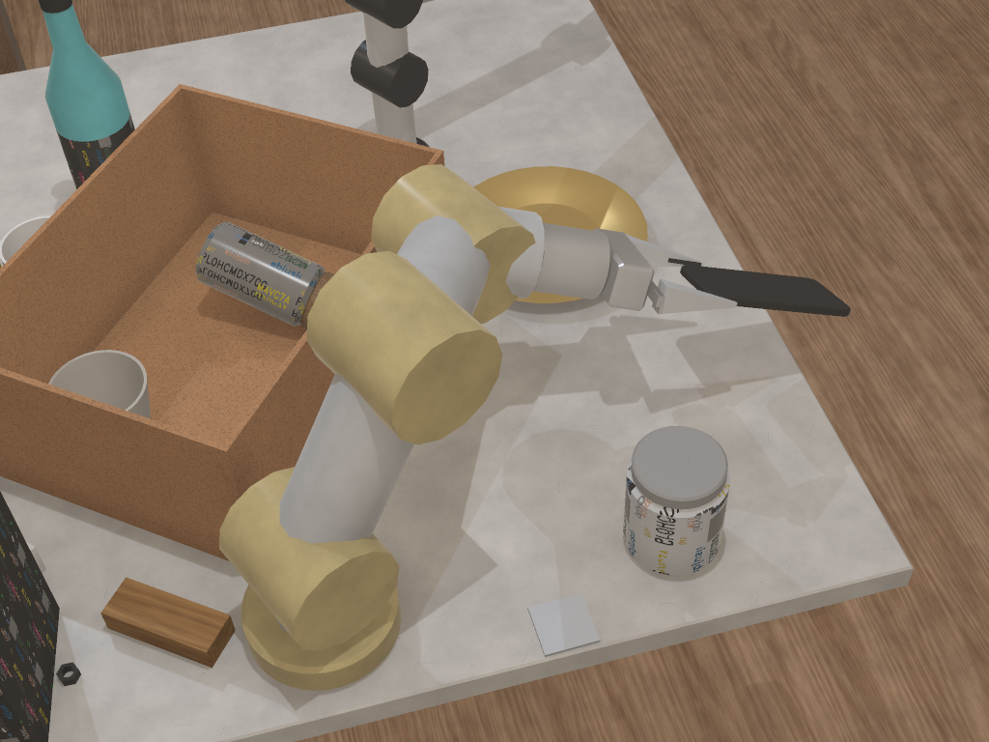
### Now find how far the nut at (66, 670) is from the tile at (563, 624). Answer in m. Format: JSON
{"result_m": 0.42}

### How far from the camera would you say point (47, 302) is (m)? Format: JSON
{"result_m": 1.27}

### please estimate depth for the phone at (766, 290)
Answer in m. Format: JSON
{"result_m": 1.25}

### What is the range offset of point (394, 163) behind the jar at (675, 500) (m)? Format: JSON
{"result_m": 0.24}

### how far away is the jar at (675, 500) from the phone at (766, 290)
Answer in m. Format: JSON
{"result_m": 0.27}

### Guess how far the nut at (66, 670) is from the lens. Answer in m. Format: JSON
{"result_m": 1.12}

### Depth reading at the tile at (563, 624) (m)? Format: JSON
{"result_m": 1.13}

